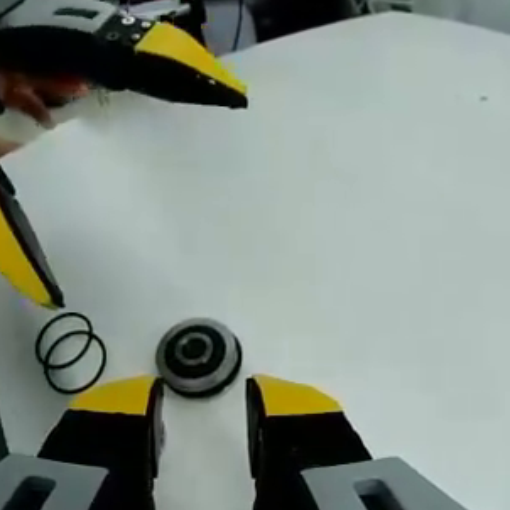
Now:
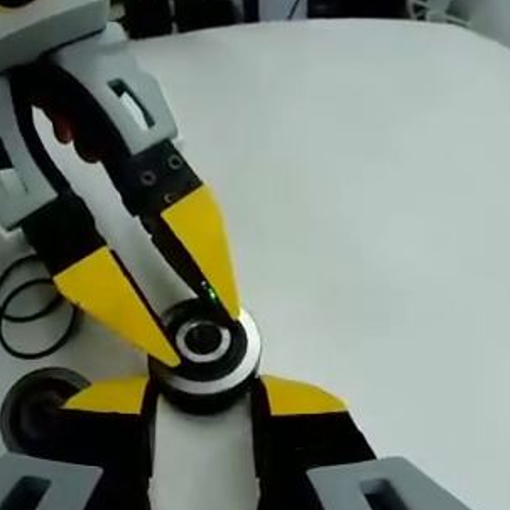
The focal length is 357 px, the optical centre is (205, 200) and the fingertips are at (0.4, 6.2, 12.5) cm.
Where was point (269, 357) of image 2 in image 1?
[256, 359]
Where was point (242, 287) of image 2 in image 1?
[222, 300]
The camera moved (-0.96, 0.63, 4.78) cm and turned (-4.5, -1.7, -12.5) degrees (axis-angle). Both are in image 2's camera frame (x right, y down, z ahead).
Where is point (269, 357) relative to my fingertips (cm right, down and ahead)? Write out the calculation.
In image 1: (256, 359)
Lens distortion: too large to triangulate
Depth ≈ 13.3 cm
Right of the camera ≈ 2.6 cm
Down from the camera ≈ 6.3 cm
Offset = (right, down, depth) - fingertips = (2.6, 6.3, 13.3) - (0.4, 6.2, 12.5) = (2.2, 0.1, 0.8) cm
Would closing now pinch that exact spot? maybe
